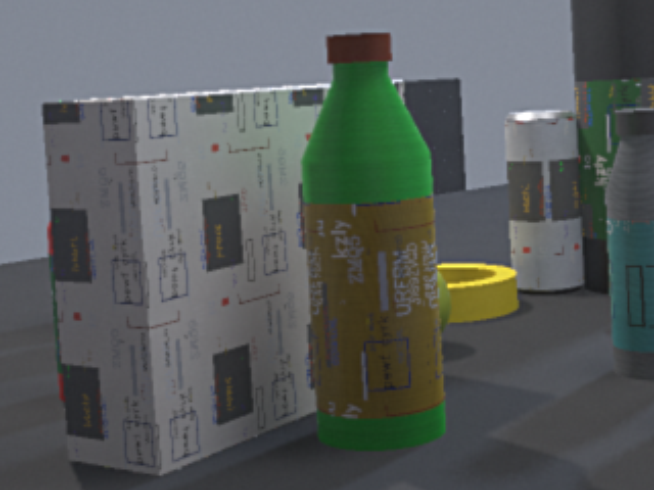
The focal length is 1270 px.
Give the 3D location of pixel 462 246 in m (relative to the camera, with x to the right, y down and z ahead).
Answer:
(0.131, 0.001, 1.224)

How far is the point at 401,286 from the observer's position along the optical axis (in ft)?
1.863

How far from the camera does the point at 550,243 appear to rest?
92.3 cm

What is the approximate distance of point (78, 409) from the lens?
58.4cm

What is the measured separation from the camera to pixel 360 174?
55.9cm

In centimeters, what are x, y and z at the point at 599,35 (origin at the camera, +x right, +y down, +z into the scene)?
(19.5, -14.9, 89.4)

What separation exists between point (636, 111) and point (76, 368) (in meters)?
0.311

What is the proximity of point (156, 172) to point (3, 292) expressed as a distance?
1.985 feet

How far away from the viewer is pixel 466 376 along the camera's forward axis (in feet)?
2.303

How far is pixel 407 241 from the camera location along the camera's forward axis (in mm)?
567

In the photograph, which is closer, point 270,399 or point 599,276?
point 270,399

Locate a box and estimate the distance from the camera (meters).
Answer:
[180, 270], 0.565 meters

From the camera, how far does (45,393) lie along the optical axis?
730 mm

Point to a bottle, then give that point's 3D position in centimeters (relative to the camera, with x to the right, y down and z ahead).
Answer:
(644, 250), at (16.5, 0.3, 65.8)

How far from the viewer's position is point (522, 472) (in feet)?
1.743

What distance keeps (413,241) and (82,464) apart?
181mm

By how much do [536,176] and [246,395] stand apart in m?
0.387
